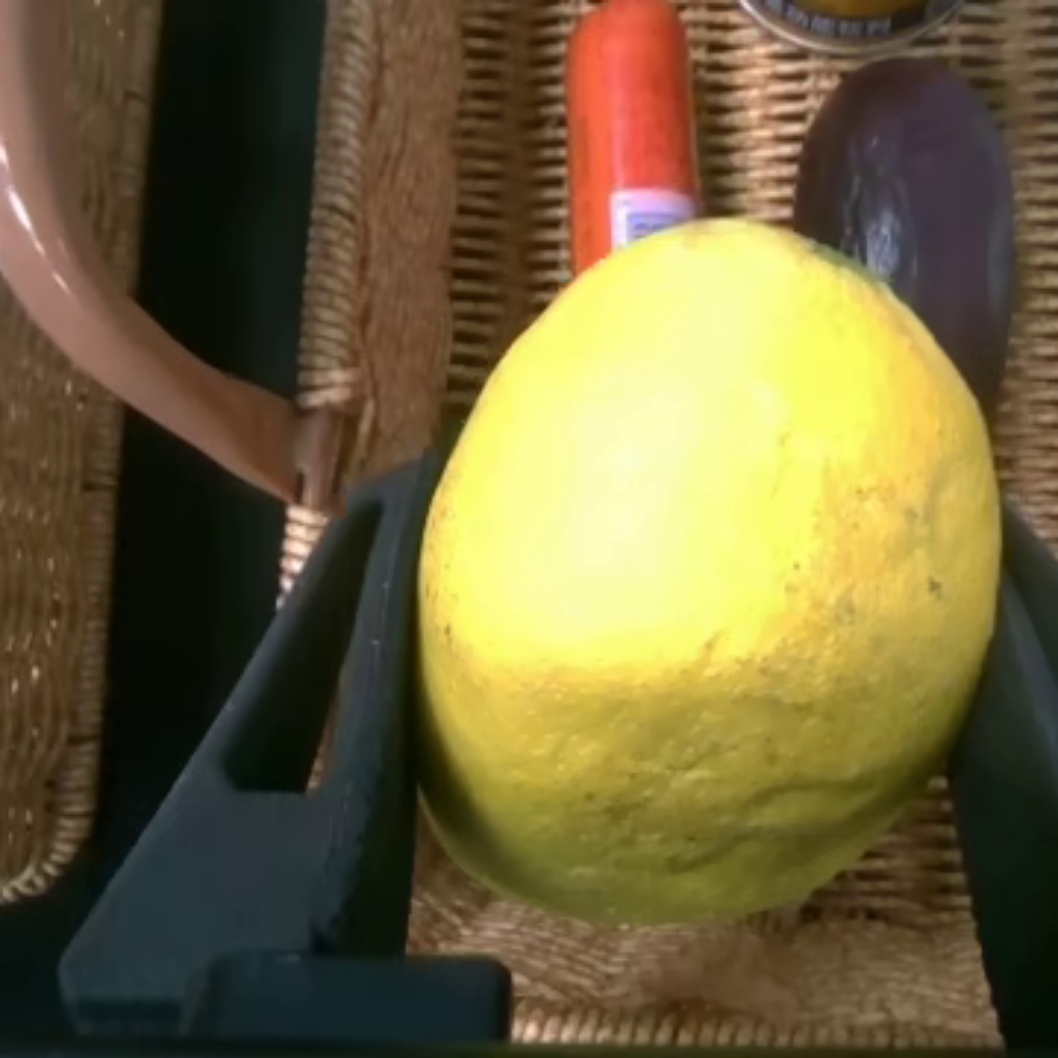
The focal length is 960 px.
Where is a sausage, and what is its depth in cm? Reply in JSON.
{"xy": [630, 119], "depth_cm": 20.0}
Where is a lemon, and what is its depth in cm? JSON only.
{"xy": [692, 574], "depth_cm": 8.5}
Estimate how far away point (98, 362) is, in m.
0.126
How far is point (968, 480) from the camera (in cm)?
9.8
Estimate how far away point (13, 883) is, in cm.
19.8
